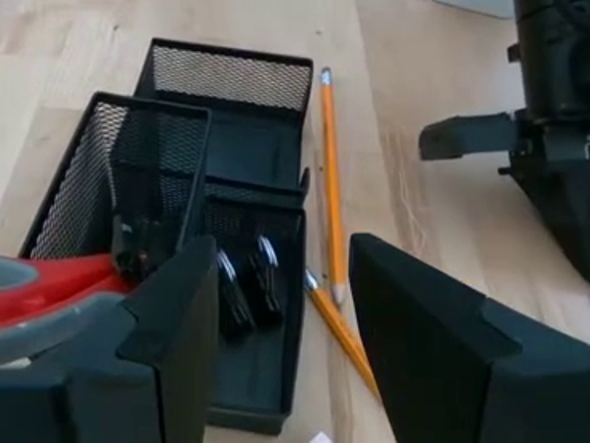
**Question:** Looking down the gripper's axis, how far ahead of the tips is the pencil at (x=336, y=256)?
**Answer:** 16.0cm

**Question:** Tell me the sideways distance I'd have to cover to line up with the pencil at (x=336, y=256).
**Answer:** right: 4.8cm

